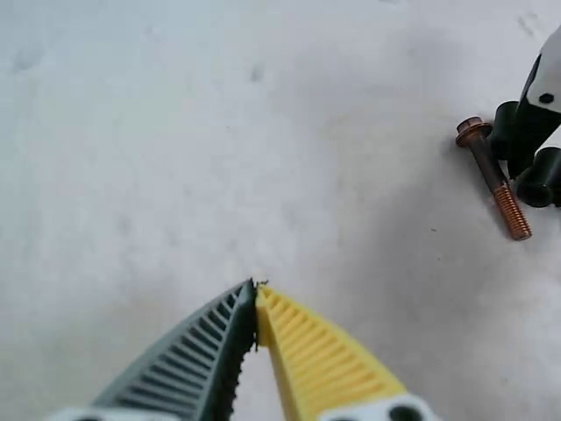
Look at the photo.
Does the spot at 5,276 sit beyond the 0.52 meters mark from the camera? Return a boolean.
Answer:
False
Does the spot at 531,395 sit beyond the 0.08 meters mark from the camera? Return a boolean.
Answer:
True
Does the spot at 453,402 sit beyond the 0.3 meters mark from the camera? Return a boolean.
Answer:
False
Does the spot at 185,311 sit beyond the 0.09 meters mark from the camera? Return a boolean.
Answer:
True
Does the spot at 4,123 sit beyond the 0.5 meters mark from the camera? Return a boolean.
Answer:
False
